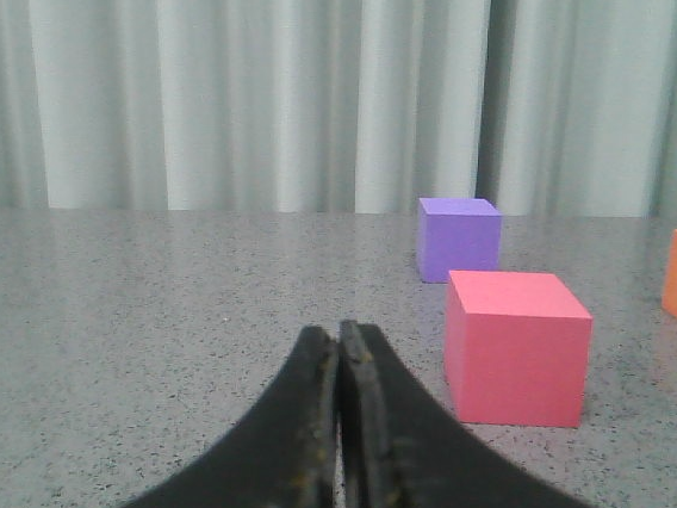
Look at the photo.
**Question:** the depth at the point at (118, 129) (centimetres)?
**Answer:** The depth is 72.3 centimetres.

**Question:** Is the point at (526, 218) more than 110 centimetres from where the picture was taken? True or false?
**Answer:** False.

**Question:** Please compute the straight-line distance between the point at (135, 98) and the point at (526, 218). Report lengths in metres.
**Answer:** Approximately 0.495 metres.

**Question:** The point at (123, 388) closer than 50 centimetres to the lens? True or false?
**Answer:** True.

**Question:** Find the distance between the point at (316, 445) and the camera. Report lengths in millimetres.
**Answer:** I'd estimate 76 millimetres.

